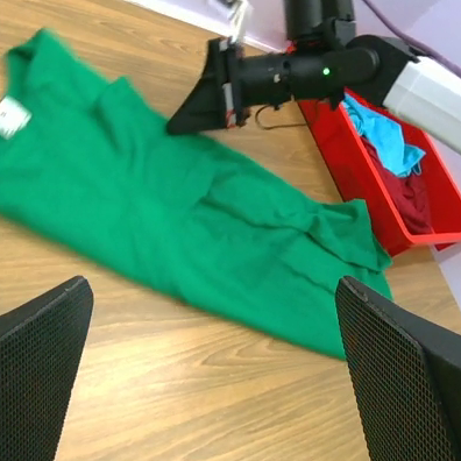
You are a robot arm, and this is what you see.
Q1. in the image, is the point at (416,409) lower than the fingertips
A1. Yes.

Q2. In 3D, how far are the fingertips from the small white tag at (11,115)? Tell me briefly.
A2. I'd put it at 36.3 centimetres.

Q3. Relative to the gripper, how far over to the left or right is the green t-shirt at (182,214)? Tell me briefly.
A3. 4.7 centimetres left to line up with the green t-shirt at (182,214).

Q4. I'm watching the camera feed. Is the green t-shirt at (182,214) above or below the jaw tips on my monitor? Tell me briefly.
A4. The green t-shirt at (182,214) appears above the jaw tips in the image.

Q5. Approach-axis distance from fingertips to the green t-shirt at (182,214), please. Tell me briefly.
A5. 25.8 centimetres.

